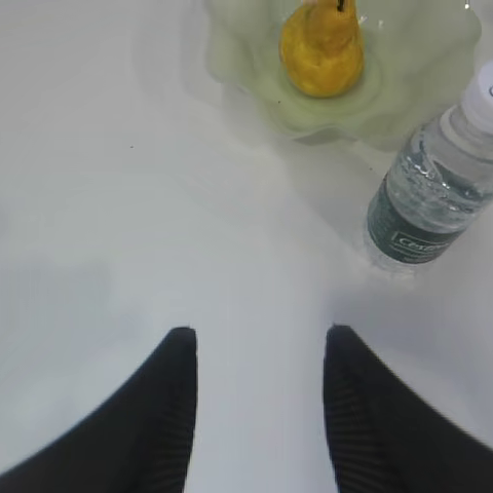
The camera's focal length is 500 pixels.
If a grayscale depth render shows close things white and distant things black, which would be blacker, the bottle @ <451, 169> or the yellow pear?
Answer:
The yellow pear.
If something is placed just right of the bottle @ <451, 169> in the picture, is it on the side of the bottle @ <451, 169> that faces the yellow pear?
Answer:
No.
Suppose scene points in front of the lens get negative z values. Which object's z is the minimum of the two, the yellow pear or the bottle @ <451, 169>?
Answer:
The yellow pear.
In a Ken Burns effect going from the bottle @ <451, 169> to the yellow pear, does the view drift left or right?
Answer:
Left.
